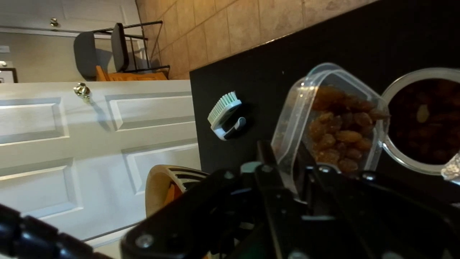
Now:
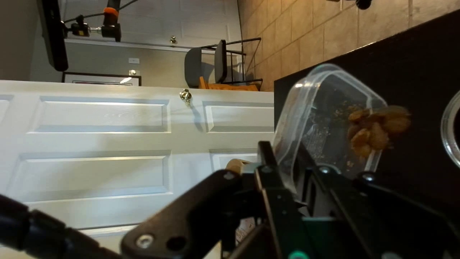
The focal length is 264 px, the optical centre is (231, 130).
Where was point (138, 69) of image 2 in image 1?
[10, 59]
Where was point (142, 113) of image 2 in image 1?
[26, 117]
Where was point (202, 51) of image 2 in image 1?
[94, 36]
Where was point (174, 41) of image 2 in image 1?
[56, 24]
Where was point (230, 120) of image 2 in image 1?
[141, 114]
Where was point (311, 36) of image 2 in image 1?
[215, 20]
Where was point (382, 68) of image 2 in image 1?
[305, 58]
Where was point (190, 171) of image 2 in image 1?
[102, 178]
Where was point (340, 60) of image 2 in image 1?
[261, 50]
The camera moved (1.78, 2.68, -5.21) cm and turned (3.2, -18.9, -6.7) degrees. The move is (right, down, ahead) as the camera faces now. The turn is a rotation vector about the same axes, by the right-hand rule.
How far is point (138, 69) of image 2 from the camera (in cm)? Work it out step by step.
Same point in image 1: (10, 59)
Lens distortion: small
Without the rotation = (10, 59) rotated by (-3.2, 18.9, 6.7) degrees = (138, 70)
Shift in y = 70 - 69 = 1 px, too small to triangulate
Depth ≈ 317.4 cm
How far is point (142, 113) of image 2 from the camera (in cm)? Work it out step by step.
Same point in image 1: (26, 117)
Lens distortion: small
Without the rotation = (26, 117) rotated by (-3.2, 18.9, 6.7) degrees = (142, 117)
Shift in y = 117 - 113 = 4 px, too small to triangulate
Depth ≈ 133.7 cm
